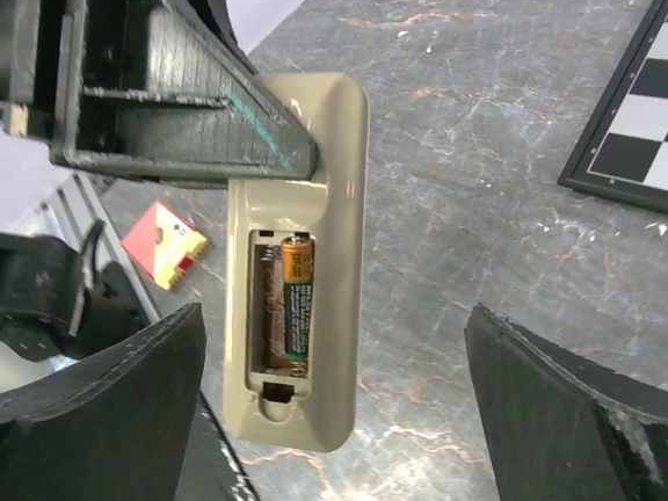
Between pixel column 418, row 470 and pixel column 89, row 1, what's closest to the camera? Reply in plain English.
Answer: Of pixel column 418, row 470 and pixel column 89, row 1, the shallower in depth is pixel column 89, row 1.
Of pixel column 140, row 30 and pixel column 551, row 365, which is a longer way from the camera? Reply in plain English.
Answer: Between pixel column 140, row 30 and pixel column 551, row 365, the object deeper in the scene is pixel column 140, row 30.
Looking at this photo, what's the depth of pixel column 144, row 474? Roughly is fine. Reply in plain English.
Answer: The range from the camera to pixel column 144, row 474 is 10 centimetres.
